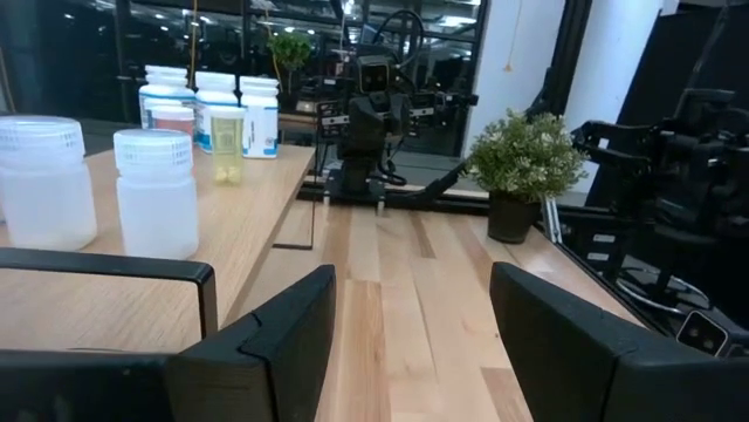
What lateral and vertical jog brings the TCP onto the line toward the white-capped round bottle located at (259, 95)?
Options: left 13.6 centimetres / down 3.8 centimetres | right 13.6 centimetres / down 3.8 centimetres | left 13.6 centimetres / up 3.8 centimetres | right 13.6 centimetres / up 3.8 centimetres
left 13.6 centimetres / up 3.8 centimetres
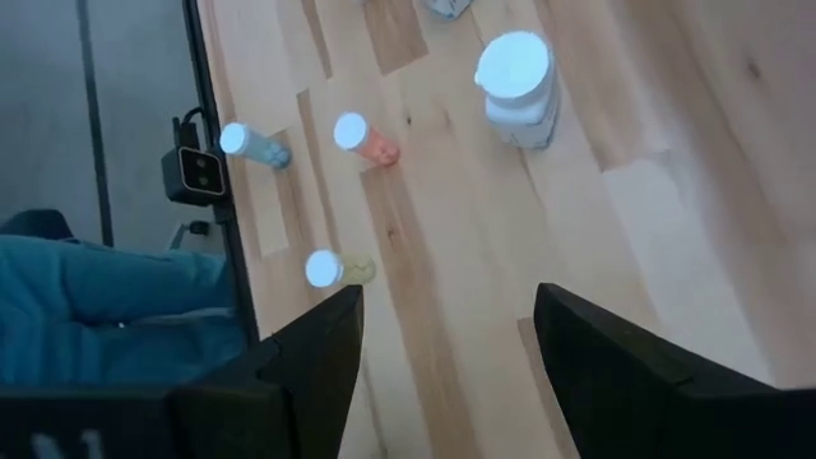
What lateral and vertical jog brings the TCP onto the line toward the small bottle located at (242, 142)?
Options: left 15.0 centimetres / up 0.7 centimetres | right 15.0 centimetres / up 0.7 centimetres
left 15.0 centimetres / up 0.7 centimetres
